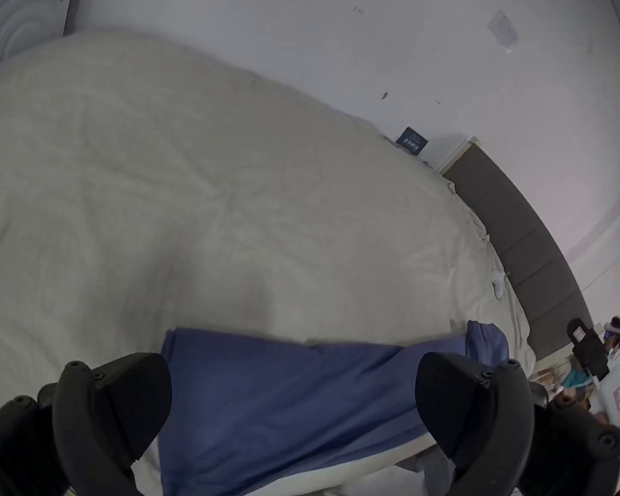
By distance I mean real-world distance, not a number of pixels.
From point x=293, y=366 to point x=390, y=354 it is 0.142 m.
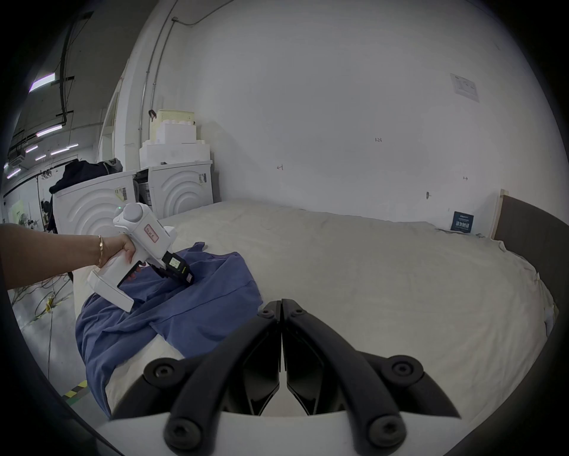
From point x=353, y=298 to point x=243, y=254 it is 0.328 m.
